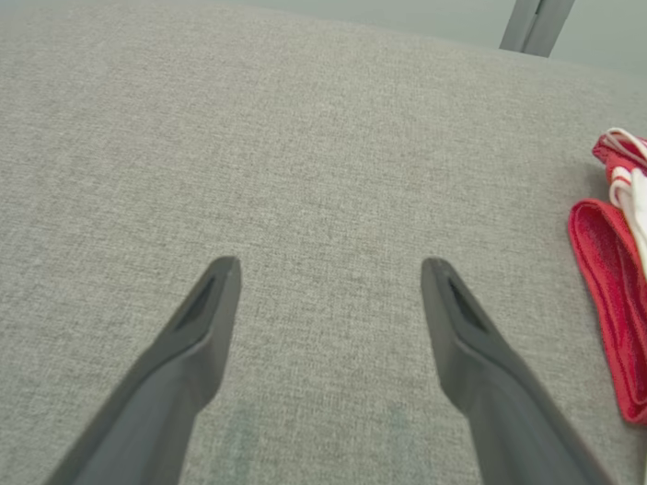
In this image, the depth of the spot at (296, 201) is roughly 20 cm.
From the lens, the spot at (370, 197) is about 21 cm away.
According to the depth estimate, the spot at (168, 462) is 7 cm from the camera.
